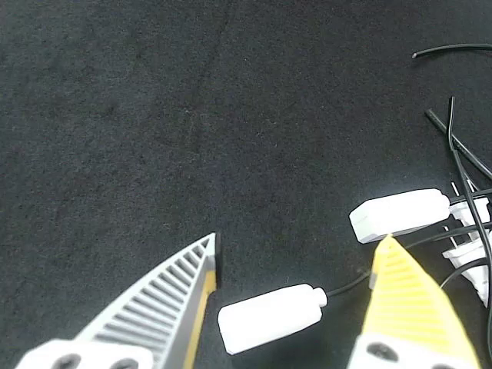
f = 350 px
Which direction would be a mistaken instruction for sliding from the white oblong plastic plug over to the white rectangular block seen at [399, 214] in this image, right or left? left
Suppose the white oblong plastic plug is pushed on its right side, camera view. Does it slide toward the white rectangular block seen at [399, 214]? no
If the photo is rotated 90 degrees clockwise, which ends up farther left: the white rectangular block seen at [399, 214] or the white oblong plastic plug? the white oblong plastic plug
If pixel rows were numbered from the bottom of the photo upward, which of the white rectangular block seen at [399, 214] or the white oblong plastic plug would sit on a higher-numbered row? the white rectangular block
